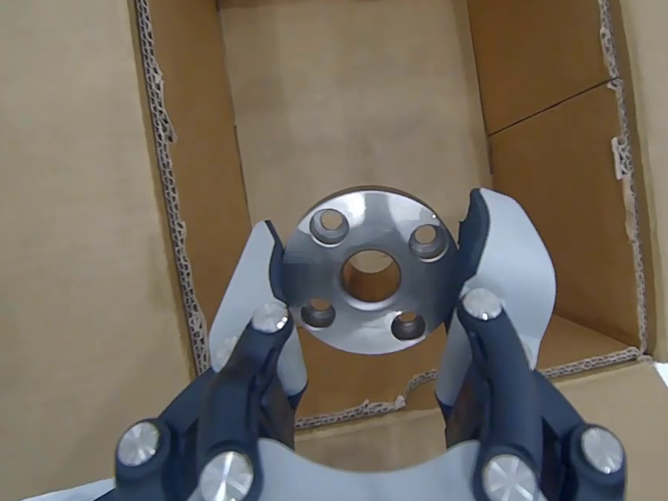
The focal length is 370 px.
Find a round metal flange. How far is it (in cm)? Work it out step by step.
Location: (359, 309)
Edges: (369, 189), (369, 354)
Span in the image = 354 - 189 = 165 px
Real span ~ 5.0 cm
Depth = focal length * real span / span in the image = 370 * 5.0 / 165 = 11.2 cm
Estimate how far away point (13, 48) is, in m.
0.137
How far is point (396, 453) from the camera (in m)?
0.170
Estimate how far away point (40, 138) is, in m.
0.141
